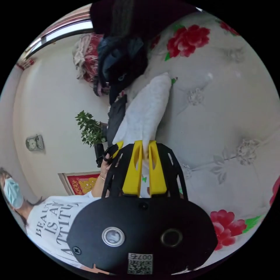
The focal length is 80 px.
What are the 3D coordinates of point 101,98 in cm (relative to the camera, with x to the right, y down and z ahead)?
(-59.4, -66.3, 104.0)

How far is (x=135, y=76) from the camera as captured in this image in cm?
34.6

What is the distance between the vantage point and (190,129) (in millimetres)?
142

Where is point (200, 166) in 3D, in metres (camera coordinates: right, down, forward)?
(0.107, 0.041, 0.123)

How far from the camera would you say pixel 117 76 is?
0.378 m

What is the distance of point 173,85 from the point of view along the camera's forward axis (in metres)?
0.163

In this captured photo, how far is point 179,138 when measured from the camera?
0.167 meters

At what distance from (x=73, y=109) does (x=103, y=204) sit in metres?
1.376

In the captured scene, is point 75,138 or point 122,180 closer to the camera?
point 122,180

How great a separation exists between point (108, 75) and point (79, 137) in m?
1.062

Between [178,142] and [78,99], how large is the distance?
54.22 inches

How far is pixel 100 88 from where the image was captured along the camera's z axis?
853mm

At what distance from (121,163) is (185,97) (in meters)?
0.173

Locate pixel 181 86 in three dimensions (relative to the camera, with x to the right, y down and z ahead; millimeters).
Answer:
(90, -128, 145)

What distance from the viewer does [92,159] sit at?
1231 millimetres

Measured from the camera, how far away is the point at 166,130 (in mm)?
201

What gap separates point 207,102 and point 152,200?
16.1 centimetres

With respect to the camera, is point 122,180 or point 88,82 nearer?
point 122,180

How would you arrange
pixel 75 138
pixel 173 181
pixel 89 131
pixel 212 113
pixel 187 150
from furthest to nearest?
pixel 75 138
pixel 89 131
pixel 187 150
pixel 212 113
pixel 173 181

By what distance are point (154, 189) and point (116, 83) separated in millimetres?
615

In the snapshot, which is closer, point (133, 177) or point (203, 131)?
point (133, 177)

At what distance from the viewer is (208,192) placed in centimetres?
10.2

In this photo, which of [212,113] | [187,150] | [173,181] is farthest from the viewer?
[187,150]
